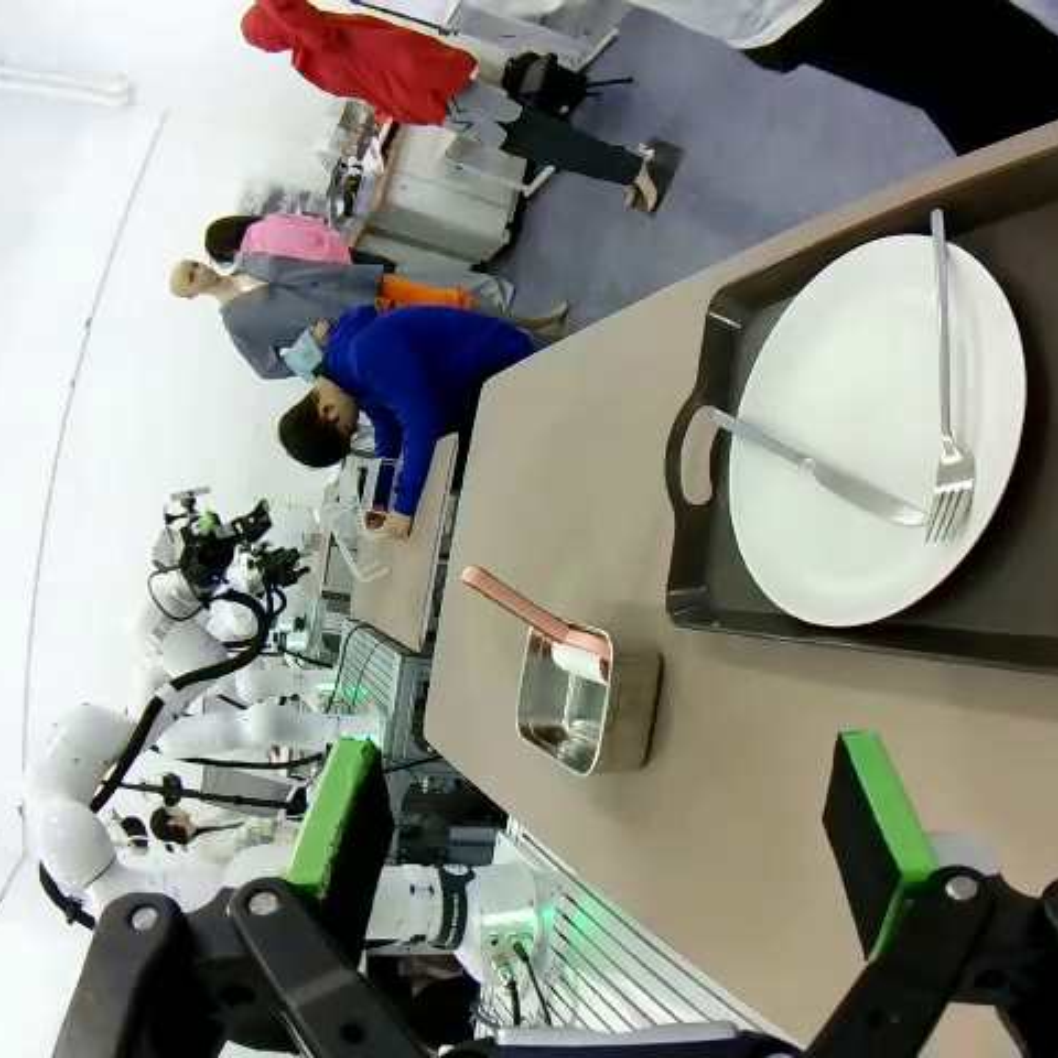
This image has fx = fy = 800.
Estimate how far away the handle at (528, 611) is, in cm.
71.1
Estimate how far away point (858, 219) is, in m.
0.553
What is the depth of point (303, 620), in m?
4.286
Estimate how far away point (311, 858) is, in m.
0.104
